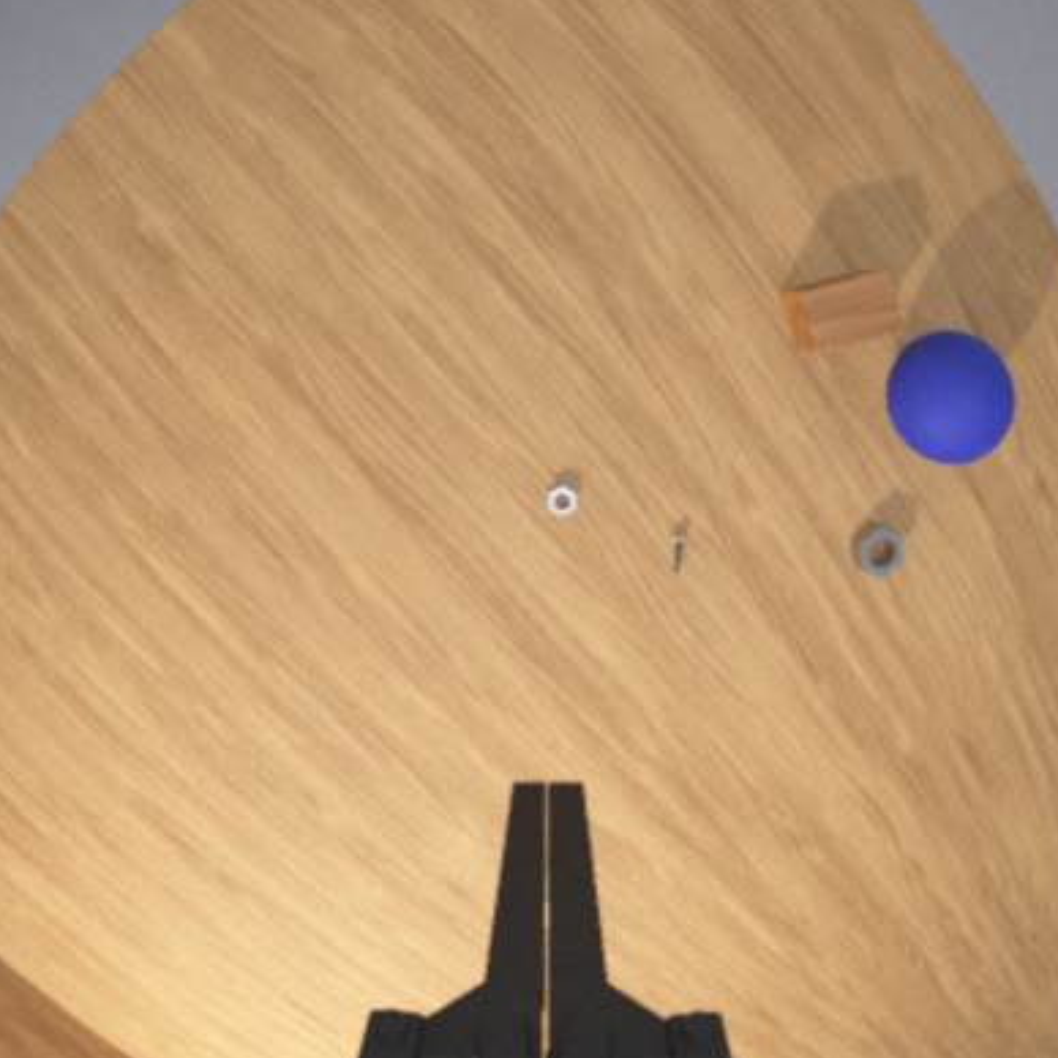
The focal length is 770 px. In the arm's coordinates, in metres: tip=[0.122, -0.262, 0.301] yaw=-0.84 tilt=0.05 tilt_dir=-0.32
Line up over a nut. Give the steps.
Nut: pixel (568, 505)
Going straight down, the gripper lands at: (528, 503)
Offset right in the image ≈ 0.020 m
Offset up in the image ≈ 0.000 m
Image right, in the arm's axes = (cos(yaw), sin(yaw)) = (cos(-0.84), sin(-0.84)) = (0.667, -0.745)
Image up, in the arm's axes = (-sin(yaw), cos(yaw)) = (0.745, 0.667)
Move = offset right * image right + offset up * image up = 0.020 * (0.667, -0.745) + 0.000 * (0.745, 0.667) = (0.013, -0.015) m
Goal = tip + move = (0.122, -0.262) + (0.013, -0.015) = (0.135, -0.277) m
Distance to move = sqrt(0.013^2 + (-0.015)^2) = 0.01985 m
Lined up before moving (within 0.02 m)? 0.01985 < 0.02, so yes
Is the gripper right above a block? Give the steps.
Block: pixel (841, 312)
Going straight down, the gripper lands at: (528, 503)
Offset right in the image ≈ 0.142 m
Offset up in the image ≈ 0.101 m
Image right, in the arm's axes = (cos(yaw), sin(yaw)) = (cos(-0.84), sin(-0.84)) = (0.667, -0.745)
Image up, in the arm's axes = (-sin(yaw), cos(yaw)) = (0.745, 0.667)
Move = offset right * image right + offset up * image up = 0.142 * (0.667, -0.745) + 0.101 * (0.745, 0.667) = (0.170, -0.038) m
Goal = tip + move = (0.122, -0.262) + (0.170, -0.038) = (0.292, -0.300) m
Distance to move = sqrt(0.170^2 + (-0.038)^2) = 0.174 m
Lined up (within 0.02 m)? 0.174 >= 0.02, so no
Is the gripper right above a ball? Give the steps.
Ball: pixel (950, 396)
Going straight down, the gripper lands at: (528, 503)
Offset right in the image ≈ 0.187 m
Offset up in the image ≈ 0.068 m
Image right, in the arm's axes = (cos(yaw), sin(yaw)) = (cos(-0.84), sin(-0.84)) = (0.667, -0.745)
Image up, in the arm's axes = (-sin(yaw), cos(yaw)) = (0.745, 0.667)
Move = offset right * image right + offset up * image up = 0.187 * (0.667, -0.745) + 0.068 * (0.745, 0.667) = (0.175, -0.094) m
Goal = tip + move = (0.122, -0.262) + (0.175, -0.094) = (0.297, -0.356) m
Distance to move = sqrt(0.175^2 + (-0.094)^2) = 0.199 m
Lined up (within 0.02 m)? 0.199 >= 0.02, so no
